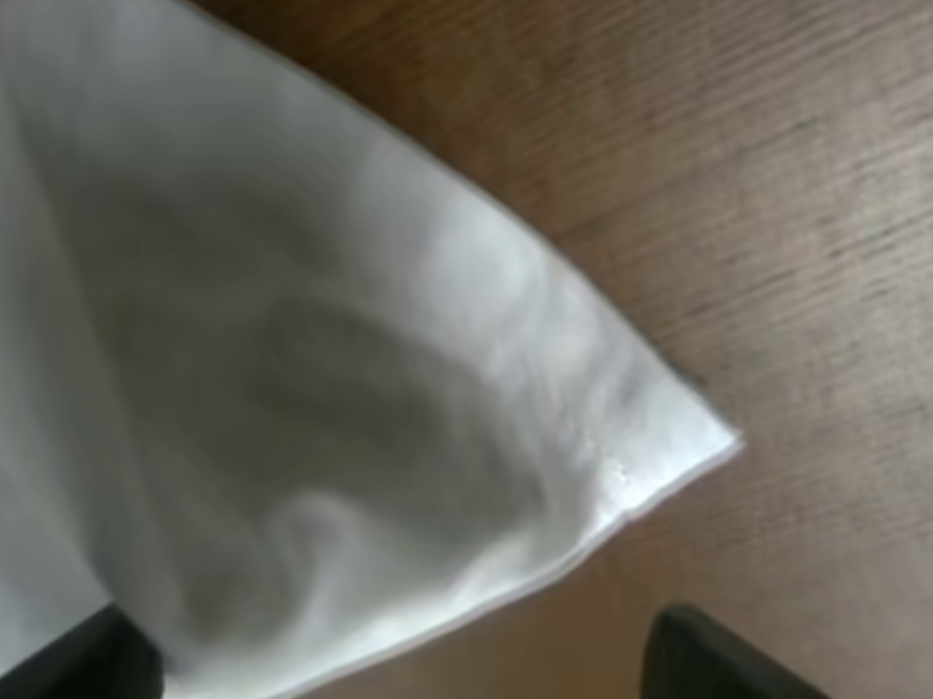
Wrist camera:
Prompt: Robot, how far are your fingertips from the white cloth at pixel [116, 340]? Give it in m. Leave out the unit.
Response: 0.052

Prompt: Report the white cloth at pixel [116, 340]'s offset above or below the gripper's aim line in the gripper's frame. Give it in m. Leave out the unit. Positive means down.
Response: -0.033

